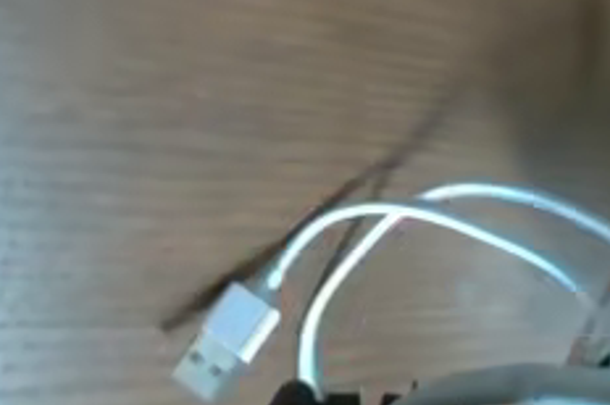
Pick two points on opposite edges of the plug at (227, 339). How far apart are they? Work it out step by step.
Physical size ≈ 3.0 cm
Edges: (192, 391), (258, 295)
Size in the image = √((258 − 192)² + (391 − 295)²) = 116 px
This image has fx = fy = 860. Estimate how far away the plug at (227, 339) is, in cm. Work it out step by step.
Depth = focal length × physical size / size in the image = 860 × 3.0 / 116 = 22.2 cm
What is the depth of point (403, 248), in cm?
23.4
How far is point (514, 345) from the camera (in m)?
0.296
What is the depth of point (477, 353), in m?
0.284
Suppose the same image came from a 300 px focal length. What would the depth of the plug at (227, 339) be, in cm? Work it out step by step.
Depth = focal length × physical size / size in the image = 300 × 3.0 / 116 = 7.8 cm
